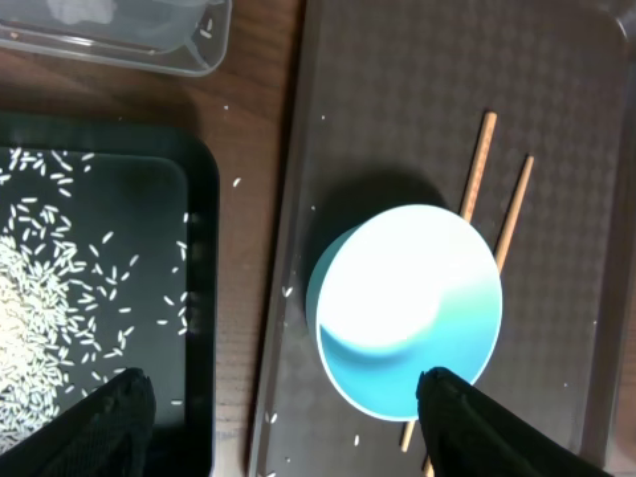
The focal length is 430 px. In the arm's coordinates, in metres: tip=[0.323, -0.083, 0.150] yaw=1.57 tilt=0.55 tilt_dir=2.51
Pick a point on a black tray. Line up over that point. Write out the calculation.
Black tray: pixel (149, 183)
Where the gripper would land: (186, 293)
Gap right in the image ≈ -0.020 m
Gap up in the image ≈ 0.060 m
Image right, in the arm's axes = (cos(yaw), sin(yaw)) = (cos(1.57), sin(1.57)) = (0.001, 1.000)
Image up, in the arm's axes = (-sin(yaw), cos(yaw)) = (-1.000, 0.001)
Move = gap right × image right + gap up × image up = -0.020 × (0.001, 1.000) + 0.060 × (-1.000, 0.001) = (-0.060, -0.020) m
Goal = tip + move = (0.323, -0.083) + (-0.060, -0.020) = (0.263, -0.103) m
Distance to move = √((-0.060)² + (-0.020)²) = 0.063 m
Lined up already (within 0.02 m)? 0.063 ≥ 0.02, so no
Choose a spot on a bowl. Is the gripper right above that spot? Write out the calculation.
Bowl: pixel (404, 296)
Where the gripper would land: (186, 293)
Gap right in the image ≈ 0.140 m
Gap up in the image ≈ -0.007 m
Image right, in the arm's axes = (cos(yaw), sin(yaw)) = (cos(1.57), sin(1.57)) = (0.001, 1.000)
Image up, in the arm's axes = (-sin(yaw), cos(yaw)) = (-1.000, 0.001)
Move = gap right × image right + gap up × image up = 0.140 × (0.001, 1.000) + (-0.007) × (-1.000, 0.001) = (0.007, 0.140) m
Goal = tip + move = (0.323, -0.083) + (0.007, 0.140) = (0.330, 0.057) m
Distance to move = √(0.007² + 0.140²) = 0.140 m
Lined up (within 0.02 m)? 0.140 ≥ 0.02, so no
